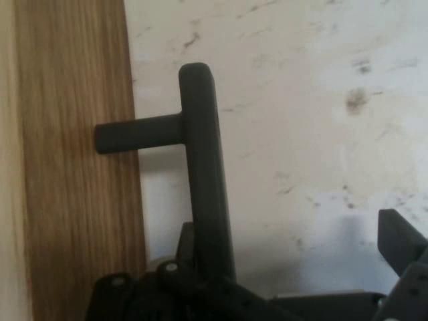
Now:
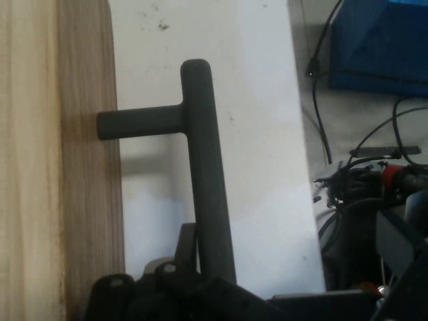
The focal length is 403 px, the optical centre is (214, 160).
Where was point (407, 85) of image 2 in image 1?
out of view
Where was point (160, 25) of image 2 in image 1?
out of view
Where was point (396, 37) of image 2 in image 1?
out of view
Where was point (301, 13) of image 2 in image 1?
out of view
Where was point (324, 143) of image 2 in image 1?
out of view
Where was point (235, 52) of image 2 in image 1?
out of view
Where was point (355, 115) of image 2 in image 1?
out of view
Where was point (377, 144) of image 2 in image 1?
out of view
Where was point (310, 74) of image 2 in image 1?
out of view
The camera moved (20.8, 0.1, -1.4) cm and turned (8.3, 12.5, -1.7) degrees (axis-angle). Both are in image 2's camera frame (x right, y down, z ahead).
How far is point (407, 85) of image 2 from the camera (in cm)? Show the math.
Match in image 1: out of view, so can't triangulate
Depth by eye ~ 103.7 cm
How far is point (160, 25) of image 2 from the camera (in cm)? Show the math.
Match in image 1: out of view, so can't triangulate
Depth by eye ~ 28.2 cm
